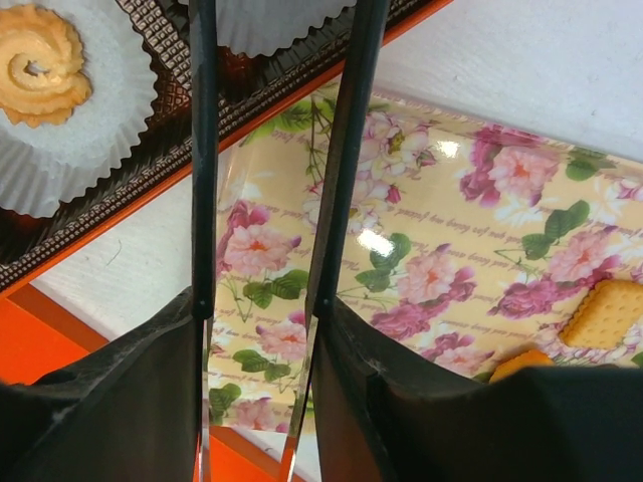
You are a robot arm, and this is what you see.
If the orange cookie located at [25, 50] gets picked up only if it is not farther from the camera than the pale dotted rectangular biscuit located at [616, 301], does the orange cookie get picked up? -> yes
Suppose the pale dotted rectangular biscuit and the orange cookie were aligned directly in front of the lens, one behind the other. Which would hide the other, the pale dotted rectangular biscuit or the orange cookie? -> the orange cookie
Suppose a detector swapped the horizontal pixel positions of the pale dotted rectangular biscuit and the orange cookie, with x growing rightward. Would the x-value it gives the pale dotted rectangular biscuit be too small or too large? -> too small
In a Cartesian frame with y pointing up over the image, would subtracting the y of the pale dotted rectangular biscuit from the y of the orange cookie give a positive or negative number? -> positive
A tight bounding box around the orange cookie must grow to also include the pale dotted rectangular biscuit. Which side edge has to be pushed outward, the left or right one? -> right
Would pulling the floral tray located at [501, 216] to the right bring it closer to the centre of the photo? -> no
